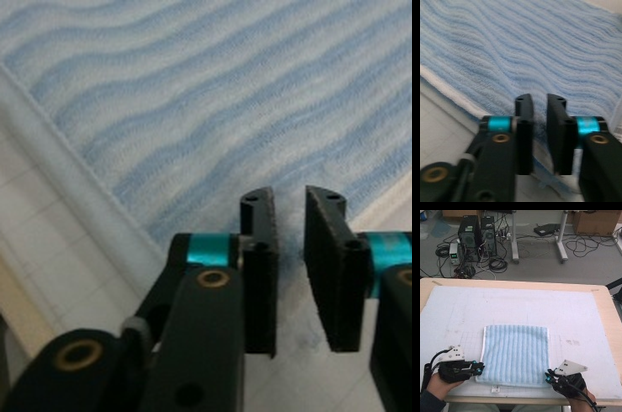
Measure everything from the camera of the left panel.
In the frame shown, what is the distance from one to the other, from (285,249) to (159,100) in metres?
0.090

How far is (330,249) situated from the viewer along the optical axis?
77mm

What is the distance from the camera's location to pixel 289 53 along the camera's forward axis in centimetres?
17.7

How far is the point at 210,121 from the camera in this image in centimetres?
15.9

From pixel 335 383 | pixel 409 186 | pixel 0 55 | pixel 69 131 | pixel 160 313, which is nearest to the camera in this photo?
pixel 160 313

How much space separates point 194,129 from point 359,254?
10.3 cm

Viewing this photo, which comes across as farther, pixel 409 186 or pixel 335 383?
pixel 409 186

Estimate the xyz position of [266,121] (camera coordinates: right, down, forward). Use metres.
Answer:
(0.026, -0.036, 0.157)

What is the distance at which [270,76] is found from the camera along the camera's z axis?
0.170 meters

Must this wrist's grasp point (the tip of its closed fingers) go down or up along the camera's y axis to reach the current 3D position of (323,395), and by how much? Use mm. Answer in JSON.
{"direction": "down", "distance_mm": 50}

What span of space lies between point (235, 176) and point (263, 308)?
0.077 meters

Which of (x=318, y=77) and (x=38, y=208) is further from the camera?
(x=318, y=77)

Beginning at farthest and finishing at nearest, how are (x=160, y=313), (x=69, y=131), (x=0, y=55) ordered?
1. (x=0, y=55)
2. (x=69, y=131)
3. (x=160, y=313)

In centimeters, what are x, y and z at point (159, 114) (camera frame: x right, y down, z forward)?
(-1.9, -3.9, 16.2)

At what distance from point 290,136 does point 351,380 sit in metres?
0.093

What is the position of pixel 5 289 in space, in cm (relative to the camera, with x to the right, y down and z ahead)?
(-6.5, 2.7, 13.1)

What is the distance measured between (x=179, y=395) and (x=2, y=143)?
147 millimetres

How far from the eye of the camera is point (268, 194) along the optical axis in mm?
100

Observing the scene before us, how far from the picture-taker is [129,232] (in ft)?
0.451

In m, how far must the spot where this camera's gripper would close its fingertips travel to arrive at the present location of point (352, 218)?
0.039

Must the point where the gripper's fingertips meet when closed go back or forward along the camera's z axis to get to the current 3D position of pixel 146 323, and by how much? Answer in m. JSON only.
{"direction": "back", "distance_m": 0.045}

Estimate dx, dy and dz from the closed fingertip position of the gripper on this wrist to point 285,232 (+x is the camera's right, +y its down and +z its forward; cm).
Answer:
(0.4, 0.2, 1.0)

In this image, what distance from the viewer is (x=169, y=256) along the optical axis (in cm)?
8.1

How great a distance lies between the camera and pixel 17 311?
12.7 cm

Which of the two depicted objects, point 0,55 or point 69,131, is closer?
point 69,131

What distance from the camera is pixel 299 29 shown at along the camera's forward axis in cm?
18.5

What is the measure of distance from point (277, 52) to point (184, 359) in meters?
0.164
